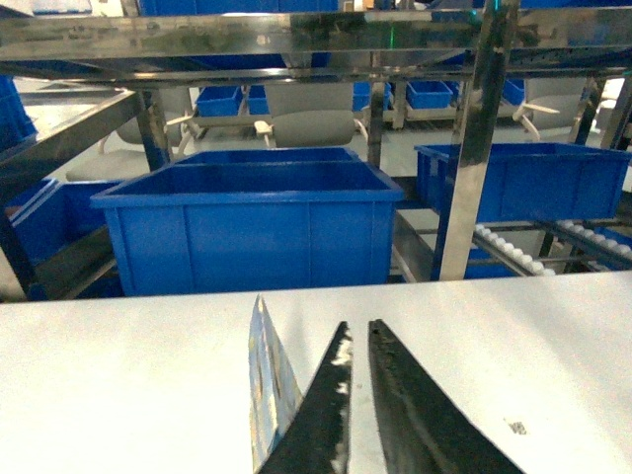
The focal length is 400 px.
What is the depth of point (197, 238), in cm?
61.6
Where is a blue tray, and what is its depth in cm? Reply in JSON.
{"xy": [202, 227], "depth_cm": 61.0}
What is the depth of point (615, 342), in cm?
48.2
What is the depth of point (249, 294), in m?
0.569
